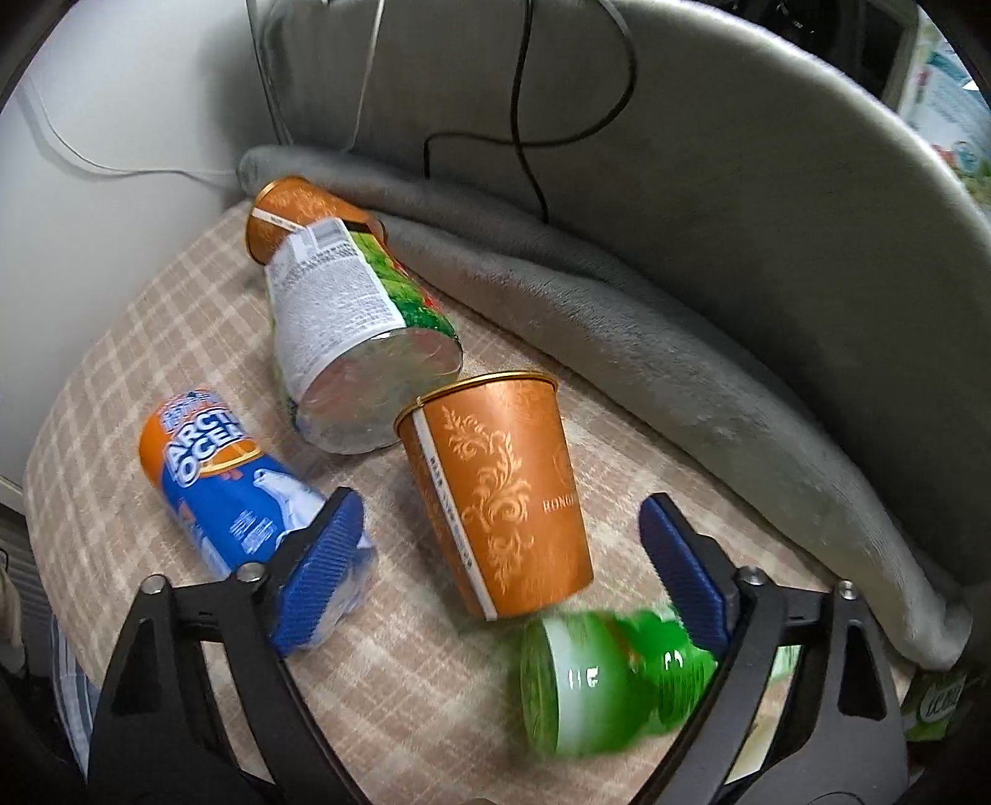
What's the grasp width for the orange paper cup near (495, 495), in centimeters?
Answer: 5.7 cm
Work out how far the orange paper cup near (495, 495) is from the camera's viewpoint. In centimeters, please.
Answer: 12.5 cm
